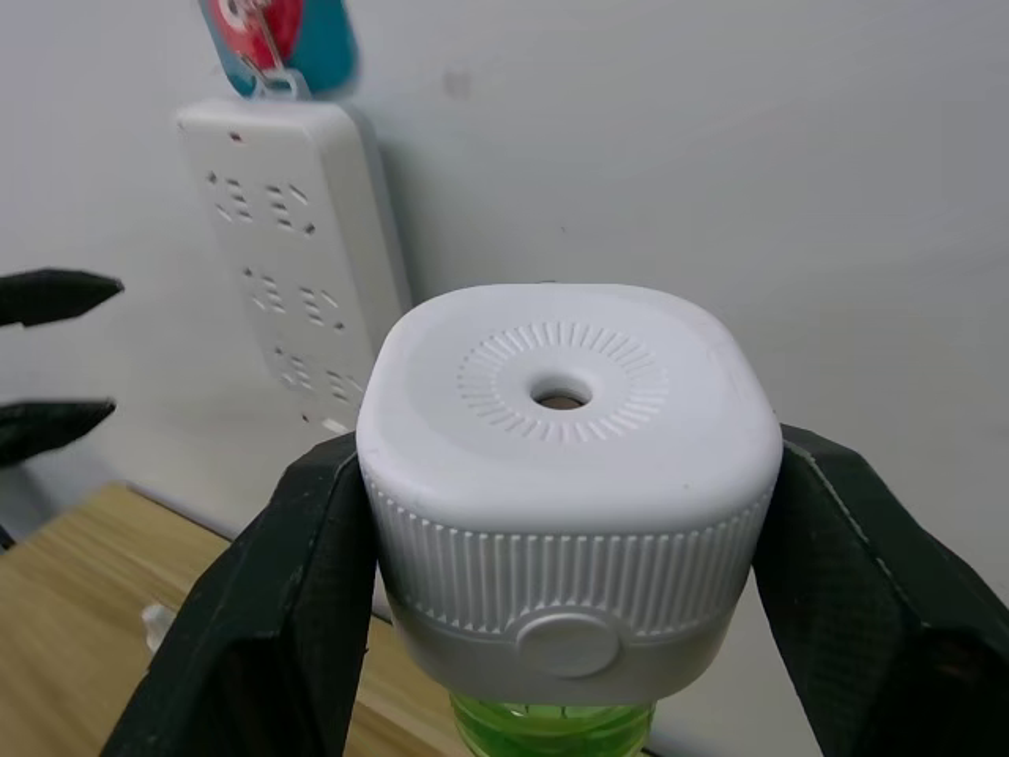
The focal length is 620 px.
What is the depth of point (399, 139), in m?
0.250
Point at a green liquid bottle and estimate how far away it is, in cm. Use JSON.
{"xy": [552, 726], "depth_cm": 9.3}
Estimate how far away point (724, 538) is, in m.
0.071
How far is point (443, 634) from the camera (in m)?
0.080
